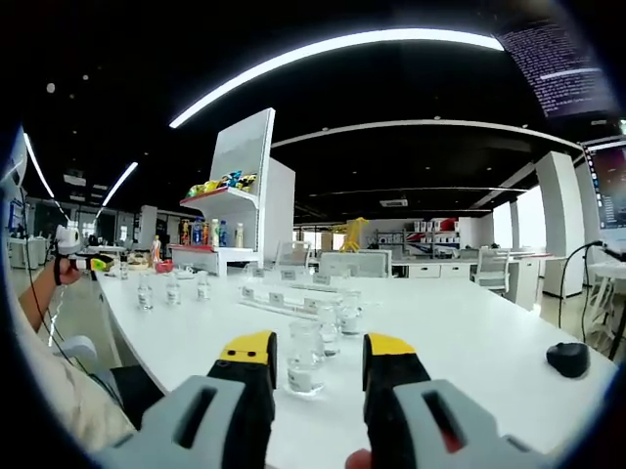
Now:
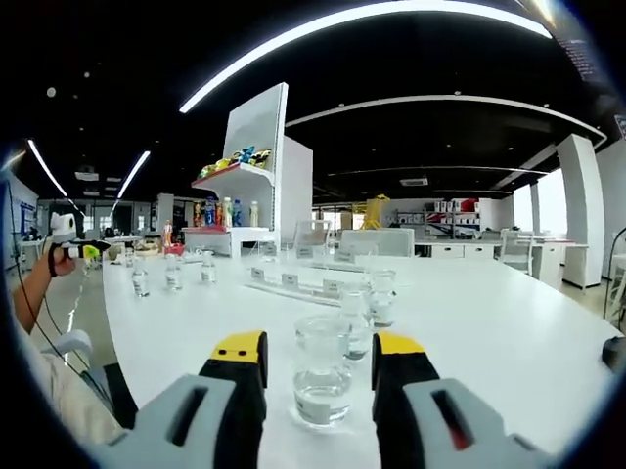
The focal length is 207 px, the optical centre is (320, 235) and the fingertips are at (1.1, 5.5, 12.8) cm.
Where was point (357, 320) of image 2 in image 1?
[329, 328]
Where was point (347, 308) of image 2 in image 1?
[322, 320]
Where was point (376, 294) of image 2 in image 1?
[345, 309]
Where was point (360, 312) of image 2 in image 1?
[330, 322]
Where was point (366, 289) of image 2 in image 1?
[336, 305]
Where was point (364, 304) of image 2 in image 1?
[334, 316]
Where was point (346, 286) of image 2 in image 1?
[323, 303]
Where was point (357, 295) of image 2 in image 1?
[328, 309]
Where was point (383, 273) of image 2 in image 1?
[351, 293]
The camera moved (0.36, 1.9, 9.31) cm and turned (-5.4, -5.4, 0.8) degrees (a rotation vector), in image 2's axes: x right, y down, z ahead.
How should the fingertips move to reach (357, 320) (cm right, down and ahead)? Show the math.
Match in image 1: (329, 328)
Lens distortion: too large to triangulate
Depth ≈ 20.9 cm
Right of the camera ≈ 4.0 cm
Down from the camera ≈ 9.4 cm
Offset = (right, down, depth) - fingertips = (4.0, 9.4, 20.9) - (1.1, 5.5, 12.8) = (2.9, 3.9, 8.1) cm
Would closing now pinch that exact spot? no
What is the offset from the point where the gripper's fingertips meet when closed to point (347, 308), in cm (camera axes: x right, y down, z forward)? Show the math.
Match in image 1: (322, 320)
Lens distortion: too large to triangulate
Depth ≈ 21.0 cm
Right of the camera ≈ 2.9 cm
Down from the camera ≈ 7.8 cm
Offset = (right, down, depth) - fingertips = (2.9, 7.8, 21.0) - (1.1, 5.5, 12.8) = (1.8, 2.3, 8.2) cm
Would closing now pinch that exact spot? no
